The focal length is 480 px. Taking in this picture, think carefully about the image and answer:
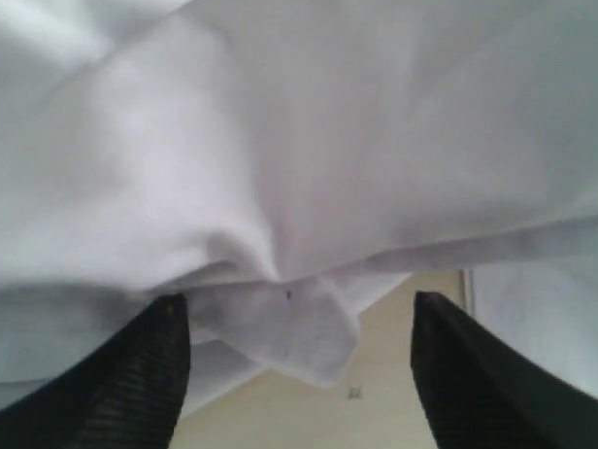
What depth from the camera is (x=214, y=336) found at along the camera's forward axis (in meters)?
0.15

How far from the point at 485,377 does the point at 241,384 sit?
86mm

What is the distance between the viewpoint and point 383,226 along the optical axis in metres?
0.16

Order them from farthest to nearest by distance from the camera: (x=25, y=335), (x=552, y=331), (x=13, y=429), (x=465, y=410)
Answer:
1. (x=552, y=331)
2. (x=25, y=335)
3. (x=465, y=410)
4. (x=13, y=429)

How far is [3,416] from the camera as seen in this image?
0.226 ft

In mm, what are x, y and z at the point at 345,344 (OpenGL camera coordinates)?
(15, -38, -155)

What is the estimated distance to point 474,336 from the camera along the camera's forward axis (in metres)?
0.09

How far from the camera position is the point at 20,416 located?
0.225 ft

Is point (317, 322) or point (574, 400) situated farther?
point (317, 322)

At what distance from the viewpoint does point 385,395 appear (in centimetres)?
15.5

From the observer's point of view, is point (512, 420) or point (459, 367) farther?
point (459, 367)

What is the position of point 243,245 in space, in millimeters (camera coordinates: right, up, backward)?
(-17, -6, -149)

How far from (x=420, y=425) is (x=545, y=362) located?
1.97 inches

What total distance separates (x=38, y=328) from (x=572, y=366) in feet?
0.56

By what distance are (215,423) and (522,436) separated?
9.9 centimetres

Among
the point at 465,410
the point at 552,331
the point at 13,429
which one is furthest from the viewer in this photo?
the point at 552,331

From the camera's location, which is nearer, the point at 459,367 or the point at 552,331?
the point at 459,367

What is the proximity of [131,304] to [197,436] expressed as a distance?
0.141 feet

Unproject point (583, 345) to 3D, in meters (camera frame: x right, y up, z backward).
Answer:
(0.100, -0.042, -0.173)

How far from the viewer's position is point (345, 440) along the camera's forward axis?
0.498 feet

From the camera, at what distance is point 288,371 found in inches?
5.90

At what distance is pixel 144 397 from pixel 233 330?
5.8 cm

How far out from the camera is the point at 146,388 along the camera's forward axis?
92mm
